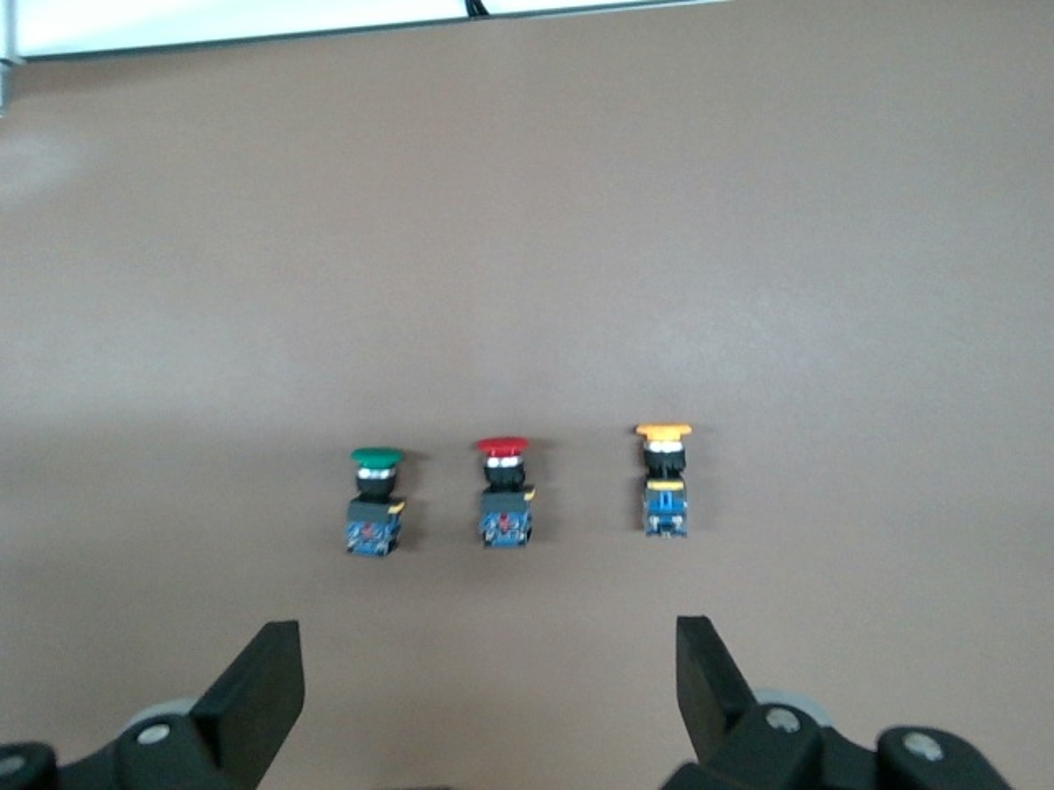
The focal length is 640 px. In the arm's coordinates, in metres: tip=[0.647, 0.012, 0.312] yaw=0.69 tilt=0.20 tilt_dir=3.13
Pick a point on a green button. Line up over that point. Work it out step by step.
Green button: at (376, 494)
Where the gripper would land: (576, 480)
Offset right in the image ≈ -0.148 m
Offset up in the image ≈ -0.008 m
Image right, in the arm's axes = (cos(yaw), sin(yaw)) = (cos(0.69), sin(0.69)) = (0.771, 0.637)
Image up, in the arm's axes = (-sin(yaw), cos(yaw)) = (-0.637, 0.771)
Move = offset right · image right + offset up · image up = -0.148 · (0.771, 0.637) + (-0.008) · (-0.637, 0.771) = (-0.109, -0.100) m
Target = tip + move = (0.647, 0.012) + (-0.109, -0.100) = (0.538, -0.088) m
Length of the move = √((-0.109)² + (-0.100)²) = 0.148 m
Lined up before moving (within 0.02 m)? 0.148 ≥ 0.02, so no
